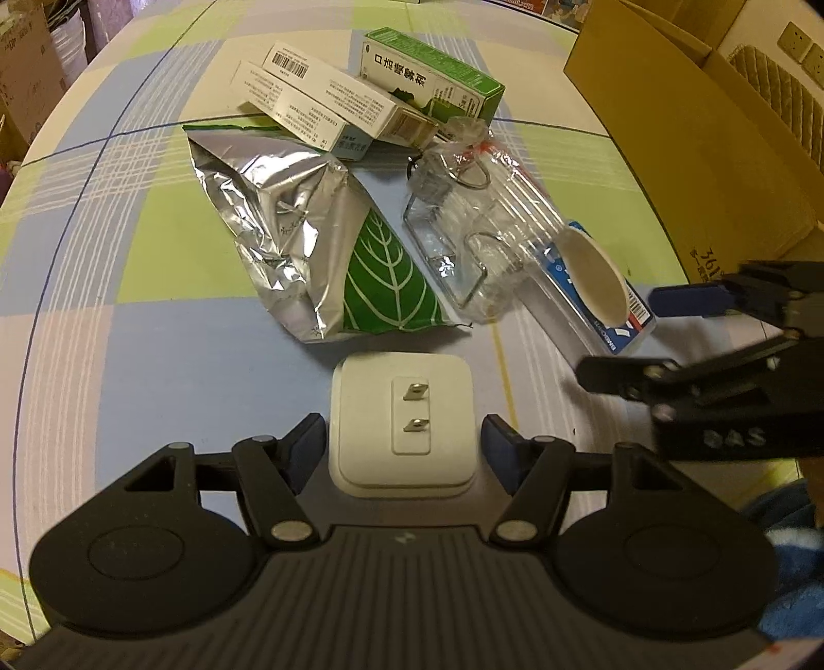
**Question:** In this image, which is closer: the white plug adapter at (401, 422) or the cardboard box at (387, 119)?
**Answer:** the white plug adapter

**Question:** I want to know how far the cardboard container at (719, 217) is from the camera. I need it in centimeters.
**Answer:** 21.4 cm

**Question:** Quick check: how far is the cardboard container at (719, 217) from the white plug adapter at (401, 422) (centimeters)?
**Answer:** 28.1 cm

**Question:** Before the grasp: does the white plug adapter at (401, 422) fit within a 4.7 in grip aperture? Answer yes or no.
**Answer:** yes

